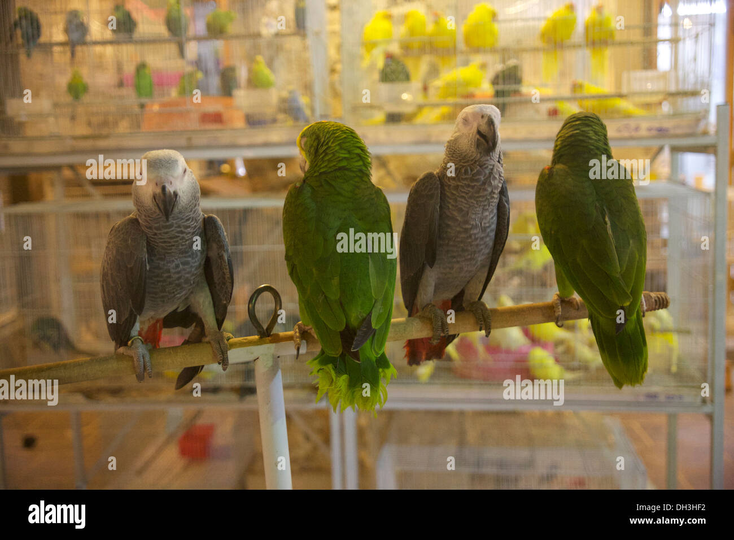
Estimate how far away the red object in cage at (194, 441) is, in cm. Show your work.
Opposite edges: (196, 423), (196, 460)
Actual size ≈ 14.5 cm
Size in pixels = 460 − 423 = 37 px
Focal length ≈ 540 px
Distance from the camera = focal length × actual size / size in pixels = 540 × 14.5 / 37 = 211.6 cm
